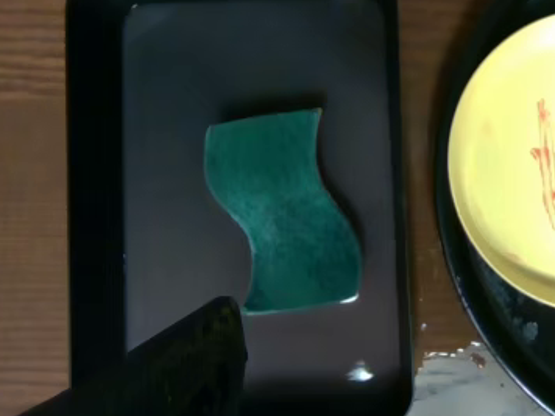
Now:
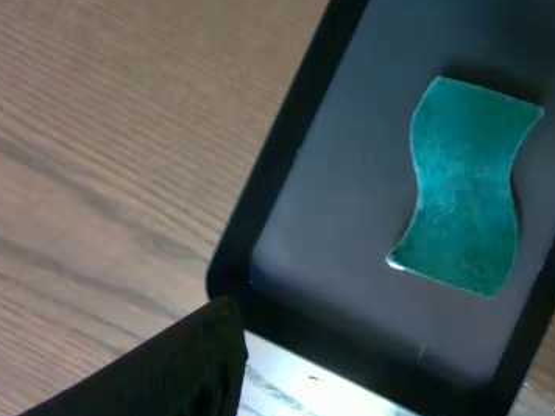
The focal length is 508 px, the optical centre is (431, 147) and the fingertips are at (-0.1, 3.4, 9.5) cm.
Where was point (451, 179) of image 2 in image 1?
[265, 213]
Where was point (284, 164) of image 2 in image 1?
[112, 273]
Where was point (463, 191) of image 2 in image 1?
[279, 217]
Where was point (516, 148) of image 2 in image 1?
[313, 155]
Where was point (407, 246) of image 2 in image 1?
[256, 292]
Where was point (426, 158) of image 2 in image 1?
[236, 205]
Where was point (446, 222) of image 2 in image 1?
[279, 251]
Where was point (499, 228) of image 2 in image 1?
[331, 232]
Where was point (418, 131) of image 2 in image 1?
[217, 185]
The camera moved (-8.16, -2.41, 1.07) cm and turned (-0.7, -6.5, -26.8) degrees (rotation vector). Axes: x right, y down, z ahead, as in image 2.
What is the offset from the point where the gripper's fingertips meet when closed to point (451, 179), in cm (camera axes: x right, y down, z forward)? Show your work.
Match in image 1: (265, 213)
Lens distortion: small
Corrected for the turn = (265, 213) rotated by (0.7, 6.5, 26.8) degrees = (315, 139)
Disparity in x = 315 - 451 = -136 px
Pixels from centre = 315 - 431 = -116 px
Depth = (focal length * move right - pixels from centre * move ahead) / disparity = (508 * (-8.16) - (-116) * 1.07) / (-136) = (-4145.28 - (-124.12)) / (-136) = -4021.16 / (-136) = 29.6 cm
Right of the camera = (x - centre x) * depth / focal length = (451 - 431) * 29.6 / 508 = 1.2 cm
Down from the camera = (y - centre y) * depth / focal length = (179 - 147) * 29.6 / 508 = 1.9 cm
From the fingertips = (right, down, depth) - fingertips = (1.2, 1.9, 29.6) - (-0.1, 3.4, 9.5) = (1.3, -1.5, 20.1) cm
Between the fingers? no
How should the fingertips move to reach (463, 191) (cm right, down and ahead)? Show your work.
Match in image 1: (279, 217)
Lens distortion: small
Corrected for the turn = (279, 217) rotated by (0.7, 6.5, 26.8) degrees = (325, 148)
Disparity in x = 325 - 463 = -138 px
Pixels from centre = 325 - 431 = -106 px
Depth = (focal length * move right - pixels from centre * move ahead) / disparity = (508 * (-8.16) - (-106) * 1.07) / (-138) = (-4145.28 - (-113.42)) / (-138) = -4031.86 / (-138) = 29.2 cm
Right of the camera = (x - centre x) * depth / focal length = (463 - 431) * 29.2 / 508 = 1.8 cm
Down from the camera = (y - centre y) * depth / focal length = (191 - 147) * 29.2 / 508 = 2.5 cm
From the fingertips = (right, down, depth) - fingertips = (1.8, 2.5, 29.2) - (-0.1, 3.4, 9.5) = (1.9, -0.9, 19.7) cm
Between the fingers? no
